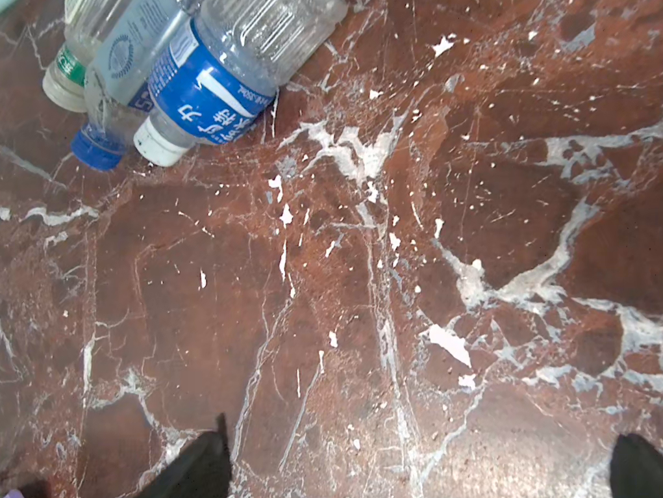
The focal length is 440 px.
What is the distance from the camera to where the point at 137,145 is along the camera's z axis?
12.38 inches

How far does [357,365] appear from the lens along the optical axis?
26.4 centimetres

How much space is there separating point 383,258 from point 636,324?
0.439 ft

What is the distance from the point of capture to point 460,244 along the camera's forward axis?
0.230 m

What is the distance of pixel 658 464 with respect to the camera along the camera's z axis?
7.4cm

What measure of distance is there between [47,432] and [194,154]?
0.847ft

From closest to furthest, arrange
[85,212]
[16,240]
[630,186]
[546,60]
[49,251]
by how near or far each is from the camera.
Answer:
[630,186]
[546,60]
[85,212]
[49,251]
[16,240]

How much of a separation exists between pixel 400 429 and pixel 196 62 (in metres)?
0.225

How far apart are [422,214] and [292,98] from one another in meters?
0.126

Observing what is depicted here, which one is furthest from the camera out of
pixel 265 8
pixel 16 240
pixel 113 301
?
pixel 16 240

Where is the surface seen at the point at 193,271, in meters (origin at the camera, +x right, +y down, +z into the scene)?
(-0.096, 0.013, 0.348)

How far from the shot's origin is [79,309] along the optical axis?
424 millimetres

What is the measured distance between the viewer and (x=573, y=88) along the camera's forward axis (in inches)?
7.75

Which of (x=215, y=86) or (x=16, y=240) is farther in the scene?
(x=16, y=240)

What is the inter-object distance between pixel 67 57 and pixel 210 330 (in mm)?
238

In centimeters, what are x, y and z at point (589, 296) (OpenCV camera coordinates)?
(12.2, 2.1, 19.1)

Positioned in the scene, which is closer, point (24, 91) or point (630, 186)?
point (630, 186)

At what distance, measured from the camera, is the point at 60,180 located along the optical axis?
460mm

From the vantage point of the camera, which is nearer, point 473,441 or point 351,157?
point 473,441

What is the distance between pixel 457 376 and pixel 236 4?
226 millimetres

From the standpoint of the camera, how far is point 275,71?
27.5cm

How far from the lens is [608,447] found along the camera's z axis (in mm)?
185

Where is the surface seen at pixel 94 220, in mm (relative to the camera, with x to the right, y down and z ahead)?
(-197, -27, 423)
